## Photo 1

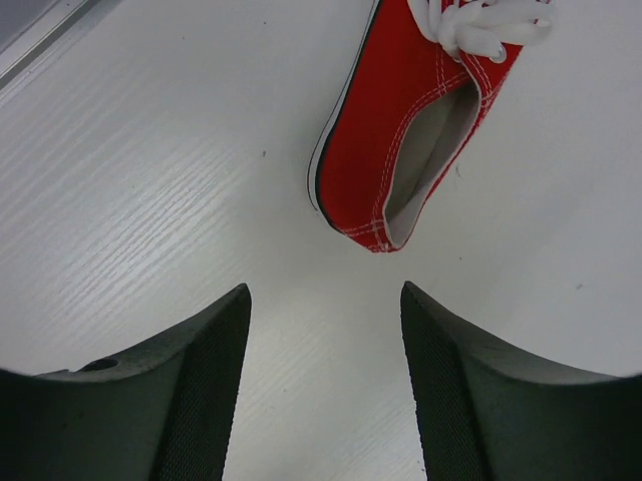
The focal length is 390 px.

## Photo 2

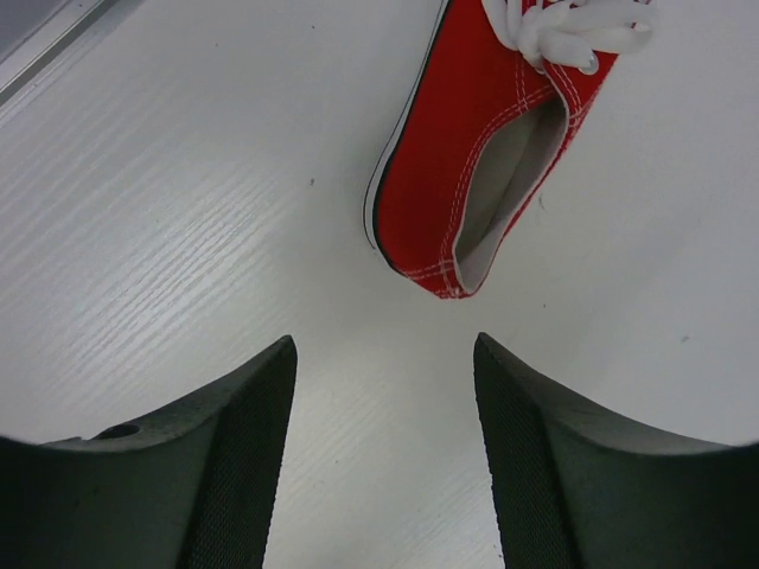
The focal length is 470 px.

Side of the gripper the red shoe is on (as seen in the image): right
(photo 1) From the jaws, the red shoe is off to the right as seen in the photo.
